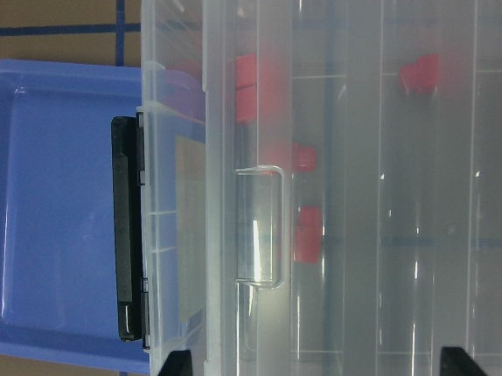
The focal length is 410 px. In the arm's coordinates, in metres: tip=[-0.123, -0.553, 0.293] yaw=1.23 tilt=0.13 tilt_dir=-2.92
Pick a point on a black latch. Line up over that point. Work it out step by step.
Black latch: pixel (127, 128)
Going straight down, the gripper lands at: (313, 262)
Gap right in the image ≈ -0.137 m
Gap up in the image ≈ 0.121 m
Image right, in the arm's axes = (cos(yaw), sin(yaw)) = (cos(1.23), sin(1.23)) = (0.334, 0.942)
Image up, in the arm's axes = (-sin(yaw), cos(yaw)) = (-0.942, 0.334)
Move = gap right * image right + gap up * image up = -0.137 * (0.334, 0.942) + 0.121 * (-0.942, 0.334) = (-0.160, -0.089) m
New position = tip + move = (-0.123, -0.553) + (-0.160, -0.089) = (-0.283, -0.642) m
Length of the move = sqrt((-0.160)^2 + (-0.089)^2) = 0.183 m
Lined up before moving (within 0.02 m)? 0.183 >= 0.02, so no
